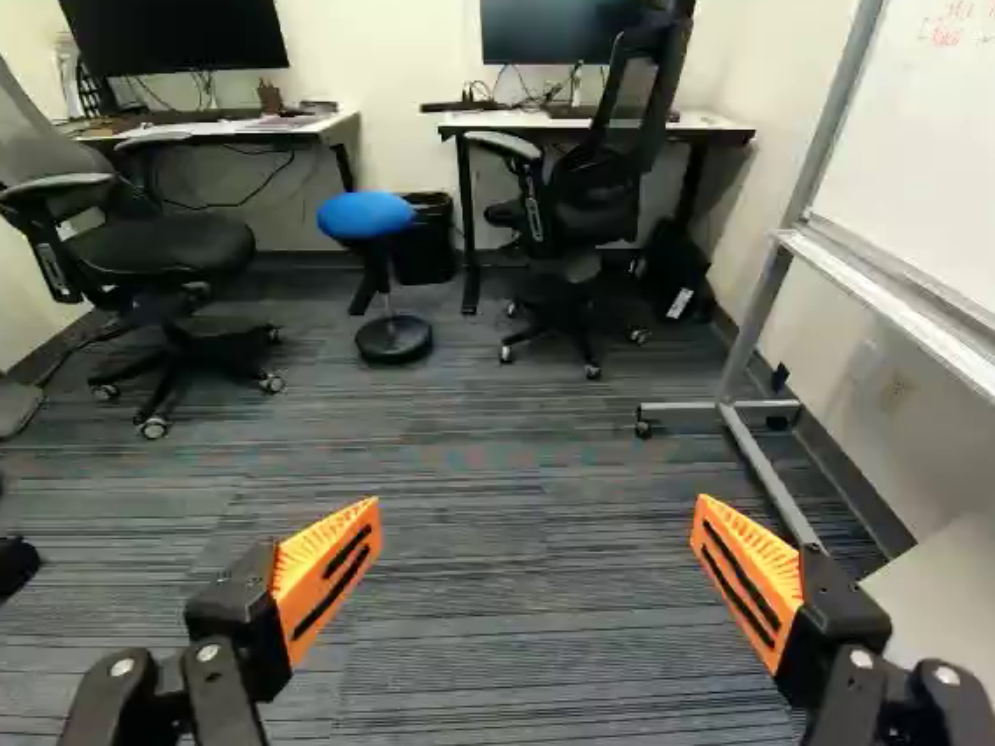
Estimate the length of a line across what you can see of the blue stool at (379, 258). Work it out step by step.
Actual size ≈ 61.2 cm
Endpoints: (359, 193), (412, 359)
Apparent size = √((412 - 359)² + (359 - 193)²) = 174 px
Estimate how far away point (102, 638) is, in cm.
91.8
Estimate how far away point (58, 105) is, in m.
1.700
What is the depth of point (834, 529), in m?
1.154
